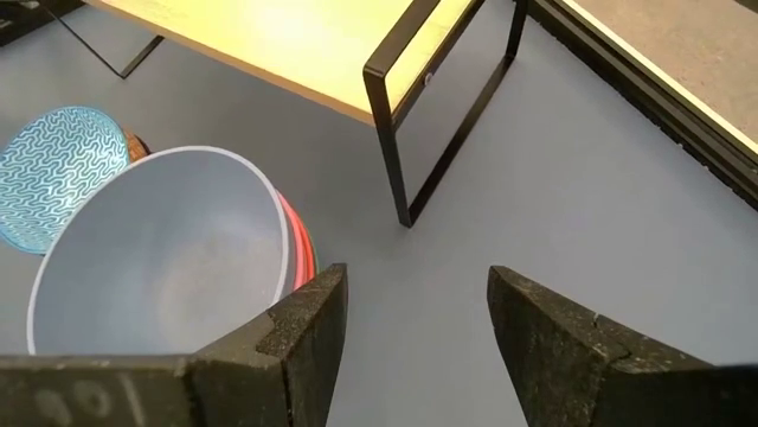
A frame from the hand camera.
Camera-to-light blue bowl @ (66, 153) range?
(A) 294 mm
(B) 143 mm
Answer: A
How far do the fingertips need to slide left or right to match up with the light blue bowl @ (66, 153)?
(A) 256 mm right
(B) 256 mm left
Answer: B
